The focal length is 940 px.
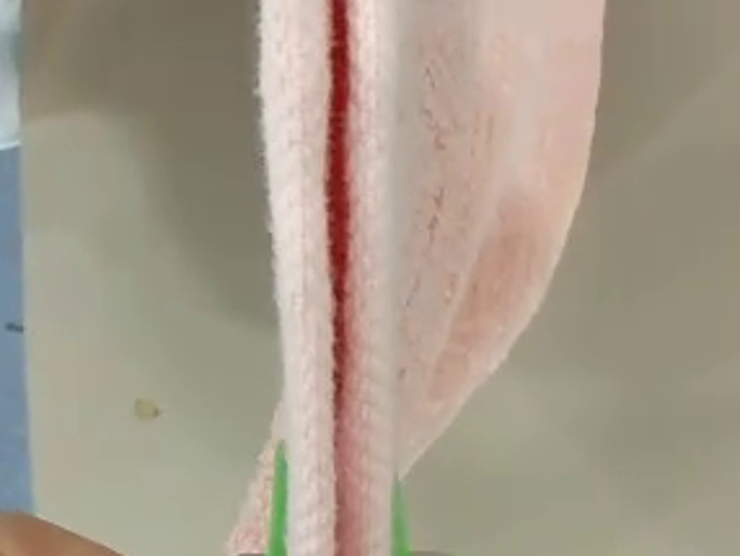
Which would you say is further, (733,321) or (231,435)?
(231,435)

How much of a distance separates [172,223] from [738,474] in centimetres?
37.9

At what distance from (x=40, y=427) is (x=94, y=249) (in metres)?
0.152

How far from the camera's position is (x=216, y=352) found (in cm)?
59.6

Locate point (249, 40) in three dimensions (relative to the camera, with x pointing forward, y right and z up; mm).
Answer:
(537, -70, 140)

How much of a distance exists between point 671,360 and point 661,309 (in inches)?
1.23

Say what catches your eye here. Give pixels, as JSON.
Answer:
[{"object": "towel", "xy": [373, 78]}]

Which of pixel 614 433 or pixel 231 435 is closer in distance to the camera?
pixel 614 433

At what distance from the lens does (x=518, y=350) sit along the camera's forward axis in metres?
0.537

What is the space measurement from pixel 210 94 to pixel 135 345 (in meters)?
0.178

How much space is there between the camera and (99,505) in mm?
659

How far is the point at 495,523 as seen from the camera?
1.873 feet

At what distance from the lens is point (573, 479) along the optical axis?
1.801 feet

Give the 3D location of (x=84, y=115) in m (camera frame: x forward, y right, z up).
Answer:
(0.581, -0.184, 0.105)

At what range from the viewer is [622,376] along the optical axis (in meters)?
0.524

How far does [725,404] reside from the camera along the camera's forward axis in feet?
1.676

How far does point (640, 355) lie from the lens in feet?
1.700
